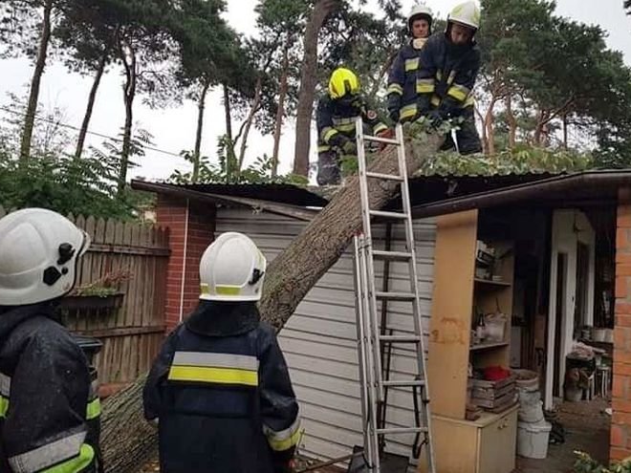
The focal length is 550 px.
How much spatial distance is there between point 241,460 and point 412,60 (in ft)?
17.6

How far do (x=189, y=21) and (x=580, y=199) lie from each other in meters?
16.9

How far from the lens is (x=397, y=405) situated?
4691 mm

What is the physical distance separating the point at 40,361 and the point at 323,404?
4.02m

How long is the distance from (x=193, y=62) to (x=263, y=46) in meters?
4.04

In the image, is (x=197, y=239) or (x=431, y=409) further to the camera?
(x=197, y=239)

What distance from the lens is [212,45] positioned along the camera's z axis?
19233 millimetres

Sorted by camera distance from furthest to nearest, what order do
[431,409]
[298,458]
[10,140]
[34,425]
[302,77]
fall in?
[302,77] → [10,140] → [298,458] → [431,409] → [34,425]

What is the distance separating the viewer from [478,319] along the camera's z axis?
5138mm

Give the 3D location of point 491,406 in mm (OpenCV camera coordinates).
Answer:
(1426, 1375, 4405)

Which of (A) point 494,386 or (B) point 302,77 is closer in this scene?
(A) point 494,386

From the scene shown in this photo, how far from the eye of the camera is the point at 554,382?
6.75 metres

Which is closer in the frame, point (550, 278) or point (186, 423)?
point (186, 423)

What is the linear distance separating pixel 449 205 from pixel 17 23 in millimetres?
18518

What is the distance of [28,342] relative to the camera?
147cm

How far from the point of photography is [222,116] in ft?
78.9

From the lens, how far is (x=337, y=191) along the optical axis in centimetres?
458

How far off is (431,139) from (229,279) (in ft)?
12.3

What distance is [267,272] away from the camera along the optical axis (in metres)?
3.83

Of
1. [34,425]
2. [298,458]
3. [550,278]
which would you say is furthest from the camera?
[550,278]

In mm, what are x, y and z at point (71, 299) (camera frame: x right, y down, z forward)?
(-2129, 550, 4796)

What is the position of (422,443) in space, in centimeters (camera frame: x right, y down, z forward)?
(81, 158, 415)

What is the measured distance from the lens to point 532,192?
12.0ft
